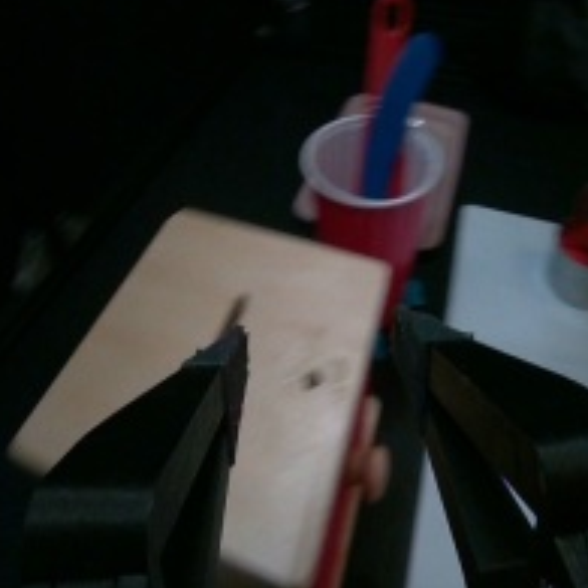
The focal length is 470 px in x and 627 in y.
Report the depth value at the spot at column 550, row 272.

Roughly 39.7 cm.

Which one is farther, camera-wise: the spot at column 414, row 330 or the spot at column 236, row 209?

The spot at column 236, row 209.

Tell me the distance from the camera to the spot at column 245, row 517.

Roughly 18.6 cm.

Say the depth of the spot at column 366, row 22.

Roughly 75.1 cm.

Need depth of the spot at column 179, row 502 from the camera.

Roughly 8.5 cm.

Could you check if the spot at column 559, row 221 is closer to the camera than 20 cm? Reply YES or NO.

NO.

